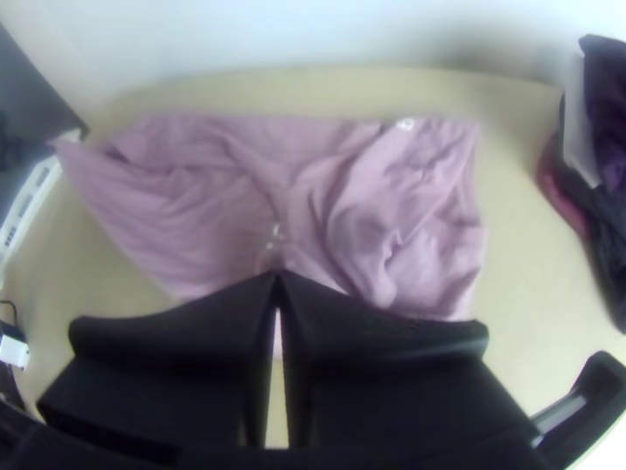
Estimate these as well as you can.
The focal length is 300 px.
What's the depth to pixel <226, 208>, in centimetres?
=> Its depth is about 34.2 cm.
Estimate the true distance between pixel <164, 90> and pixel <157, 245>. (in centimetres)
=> 45.9 cm
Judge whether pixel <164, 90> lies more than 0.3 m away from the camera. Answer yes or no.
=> Yes
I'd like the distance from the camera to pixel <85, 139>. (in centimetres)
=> 61.8 cm, roughly.
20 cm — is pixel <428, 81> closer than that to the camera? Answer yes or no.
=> No
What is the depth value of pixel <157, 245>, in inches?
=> That's 13.4 in.
